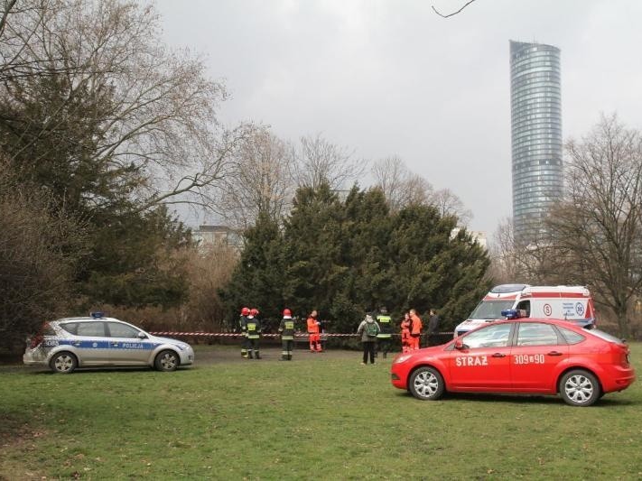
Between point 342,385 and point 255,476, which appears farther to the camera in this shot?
point 342,385

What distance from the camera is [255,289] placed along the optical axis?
32.1m

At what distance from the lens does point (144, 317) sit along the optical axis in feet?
115

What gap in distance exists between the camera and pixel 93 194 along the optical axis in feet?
78.3

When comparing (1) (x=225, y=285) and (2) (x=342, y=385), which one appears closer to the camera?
(2) (x=342, y=385)

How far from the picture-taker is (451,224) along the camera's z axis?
33995mm

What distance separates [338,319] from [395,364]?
19.2 metres

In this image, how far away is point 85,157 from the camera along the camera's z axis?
20608mm

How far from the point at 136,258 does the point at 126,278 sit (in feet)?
3.38

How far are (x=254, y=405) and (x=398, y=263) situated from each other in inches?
874

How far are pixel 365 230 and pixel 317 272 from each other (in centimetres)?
331

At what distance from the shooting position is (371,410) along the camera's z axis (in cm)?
1108

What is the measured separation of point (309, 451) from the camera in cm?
794

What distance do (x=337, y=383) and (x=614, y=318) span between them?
169ft

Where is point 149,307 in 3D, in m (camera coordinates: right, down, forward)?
(-7.86, 3.06, 30.30)

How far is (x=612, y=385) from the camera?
11005mm

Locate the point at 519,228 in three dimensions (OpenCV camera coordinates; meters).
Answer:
(19.11, -1.13, 63.24)

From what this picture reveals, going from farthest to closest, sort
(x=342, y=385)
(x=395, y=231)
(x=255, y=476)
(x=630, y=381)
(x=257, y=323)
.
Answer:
1. (x=395, y=231)
2. (x=257, y=323)
3. (x=342, y=385)
4. (x=630, y=381)
5. (x=255, y=476)

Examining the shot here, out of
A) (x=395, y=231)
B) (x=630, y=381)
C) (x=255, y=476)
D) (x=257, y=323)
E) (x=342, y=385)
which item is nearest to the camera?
(x=255, y=476)

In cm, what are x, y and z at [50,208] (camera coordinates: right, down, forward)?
(-710, -83, 1736)

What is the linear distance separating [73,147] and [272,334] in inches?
692

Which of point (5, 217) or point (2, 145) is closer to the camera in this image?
point (5, 217)

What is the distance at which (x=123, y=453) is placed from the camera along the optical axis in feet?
25.6
